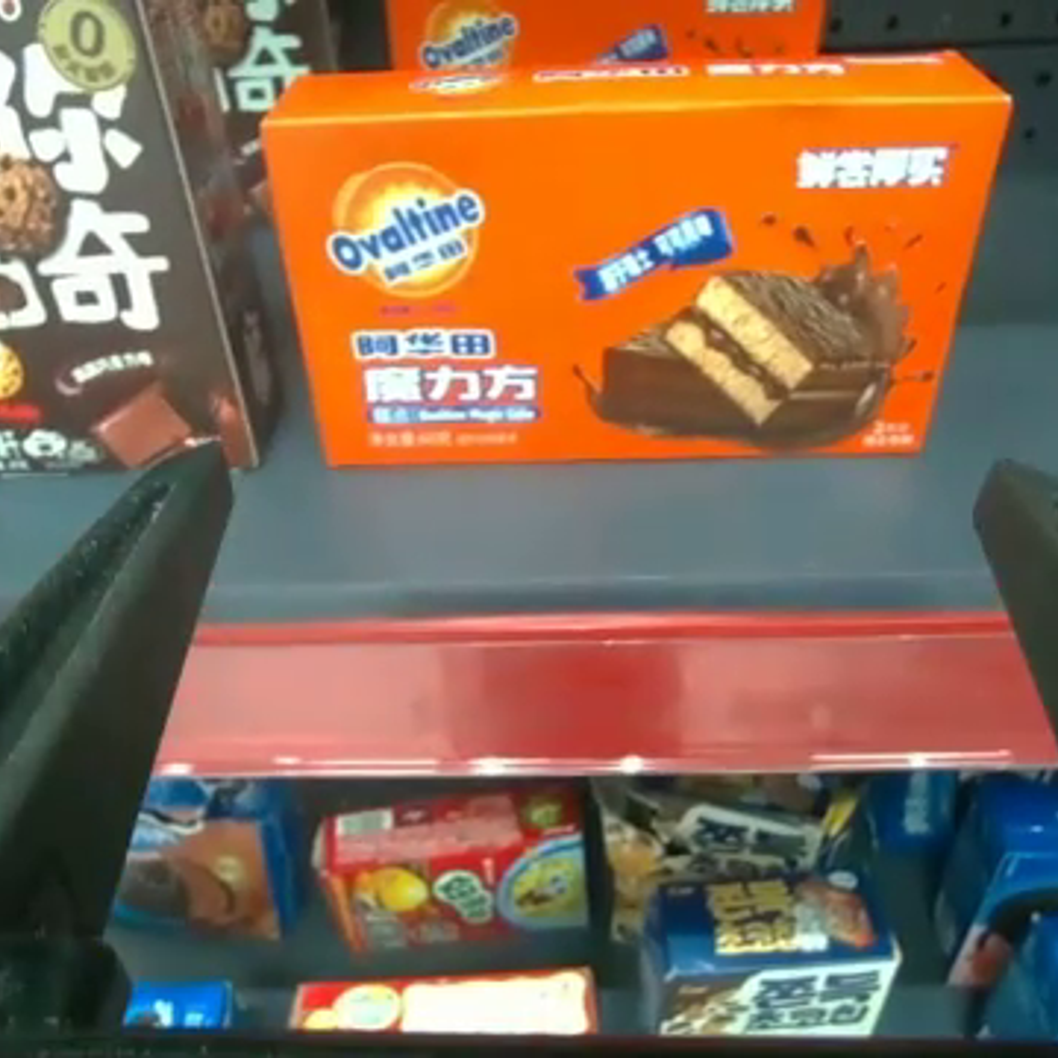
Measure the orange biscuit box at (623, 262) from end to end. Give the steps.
Real size ≈ 17.4 cm
Opposite edges: (288, 274), (972, 251)
Size in the image = sqrt((972 - 288)^2 + (274 - 251)^2) = 684 px
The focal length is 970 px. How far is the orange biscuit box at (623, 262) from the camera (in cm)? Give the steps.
Distance = focal length * real size / size in the image = 970 * 17.4 / 684 = 24.7 cm
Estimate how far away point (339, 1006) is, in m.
0.497
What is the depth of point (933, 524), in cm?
25.2
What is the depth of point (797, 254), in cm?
24.0
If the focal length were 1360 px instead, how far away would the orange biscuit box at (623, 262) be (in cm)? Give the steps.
Distance = focal length * real size / size in the image = 1360 * 17.4 / 684 = 34.6 cm
